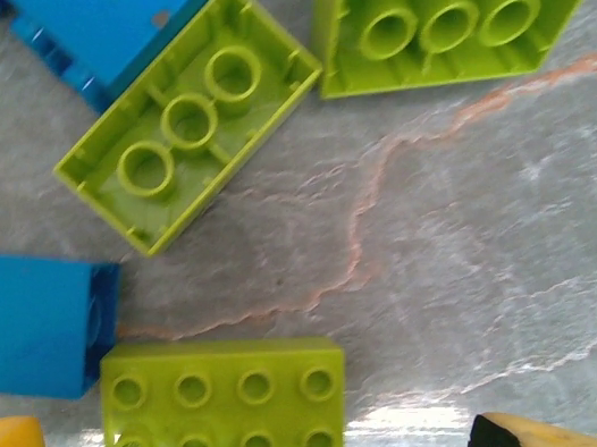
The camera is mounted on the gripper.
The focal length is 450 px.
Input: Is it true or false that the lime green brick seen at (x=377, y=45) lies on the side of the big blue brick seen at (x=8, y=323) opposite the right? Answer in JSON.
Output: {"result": "false"}
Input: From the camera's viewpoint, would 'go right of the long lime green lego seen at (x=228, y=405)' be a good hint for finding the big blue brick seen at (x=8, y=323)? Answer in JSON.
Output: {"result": "no"}
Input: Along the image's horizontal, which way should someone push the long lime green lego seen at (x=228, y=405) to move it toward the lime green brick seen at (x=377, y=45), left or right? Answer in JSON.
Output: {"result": "right"}
